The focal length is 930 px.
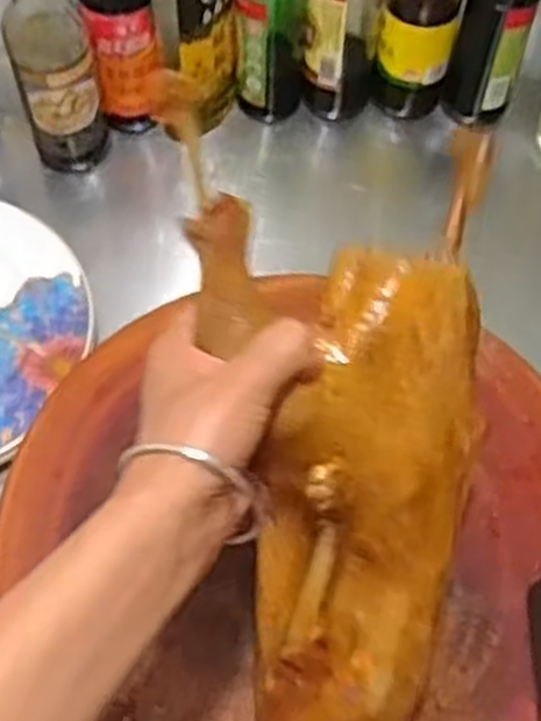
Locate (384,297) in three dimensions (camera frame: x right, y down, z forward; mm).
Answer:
(51, -28, 419)

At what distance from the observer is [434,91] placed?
0.886 m

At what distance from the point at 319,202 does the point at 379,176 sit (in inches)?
3.08

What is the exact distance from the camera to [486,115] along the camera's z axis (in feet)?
2.886

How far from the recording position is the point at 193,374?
0.387 metres

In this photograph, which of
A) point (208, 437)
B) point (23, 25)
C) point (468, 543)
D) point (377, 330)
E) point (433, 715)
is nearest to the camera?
point (208, 437)

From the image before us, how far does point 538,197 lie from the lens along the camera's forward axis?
890 millimetres

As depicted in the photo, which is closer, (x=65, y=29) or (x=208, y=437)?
(x=208, y=437)

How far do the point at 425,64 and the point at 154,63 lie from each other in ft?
0.778

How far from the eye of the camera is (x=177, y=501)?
0.354m

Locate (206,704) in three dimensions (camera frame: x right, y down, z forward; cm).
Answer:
(-3.9, 20.8, 55.0)

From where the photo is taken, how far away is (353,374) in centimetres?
41.3

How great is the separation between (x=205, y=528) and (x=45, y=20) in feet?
1.709

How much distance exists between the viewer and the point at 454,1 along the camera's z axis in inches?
31.68

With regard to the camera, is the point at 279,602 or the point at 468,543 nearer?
the point at 279,602

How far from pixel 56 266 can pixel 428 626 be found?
44.6cm

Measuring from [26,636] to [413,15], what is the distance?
656mm

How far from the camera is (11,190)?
0.935 m

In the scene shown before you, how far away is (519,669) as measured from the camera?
564 mm

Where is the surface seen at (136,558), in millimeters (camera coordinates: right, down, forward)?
(-50, 75, 345)

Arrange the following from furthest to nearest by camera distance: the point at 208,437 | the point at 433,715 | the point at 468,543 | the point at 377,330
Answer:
the point at 468,543 > the point at 433,715 > the point at 377,330 > the point at 208,437

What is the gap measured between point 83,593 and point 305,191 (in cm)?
76.5

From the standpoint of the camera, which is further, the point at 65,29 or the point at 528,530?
the point at 65,29
